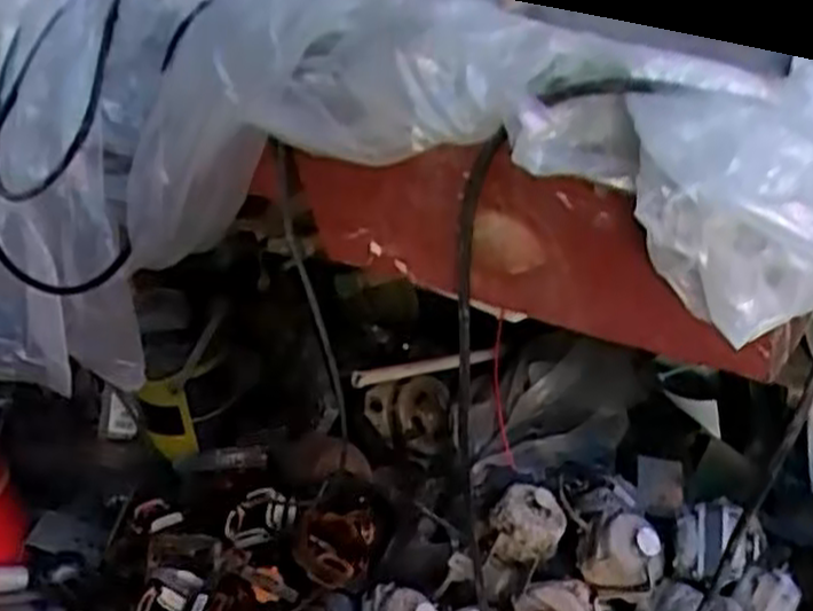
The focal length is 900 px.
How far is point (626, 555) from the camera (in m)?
0.959
